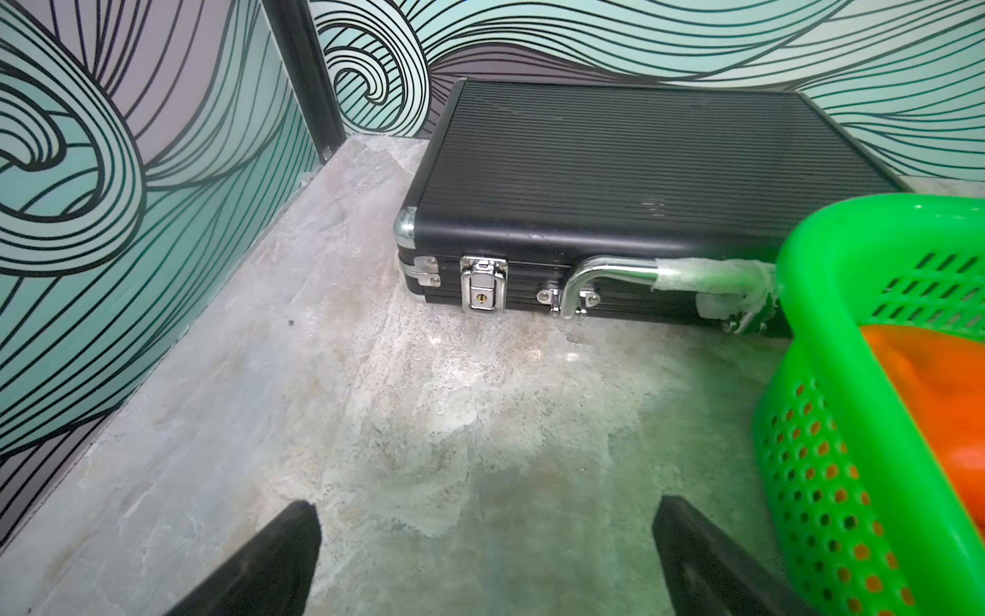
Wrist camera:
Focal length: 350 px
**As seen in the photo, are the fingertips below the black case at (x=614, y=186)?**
yes

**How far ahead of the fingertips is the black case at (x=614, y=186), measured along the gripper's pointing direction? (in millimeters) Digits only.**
150

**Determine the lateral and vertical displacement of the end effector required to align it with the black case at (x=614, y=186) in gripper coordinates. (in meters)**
right 0.075; up 0.058

